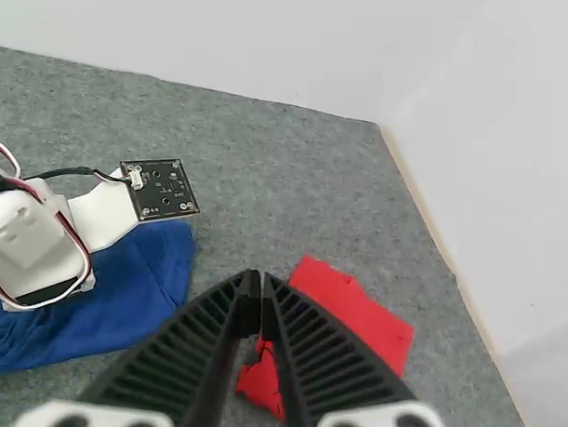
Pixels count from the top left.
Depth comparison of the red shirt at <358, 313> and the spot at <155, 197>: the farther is the red shirt at <358, 313>.
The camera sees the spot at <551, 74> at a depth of 45 centimeters.
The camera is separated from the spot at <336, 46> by 54 centimeters.
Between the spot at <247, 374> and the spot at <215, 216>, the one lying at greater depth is the spot at <215, 216>.
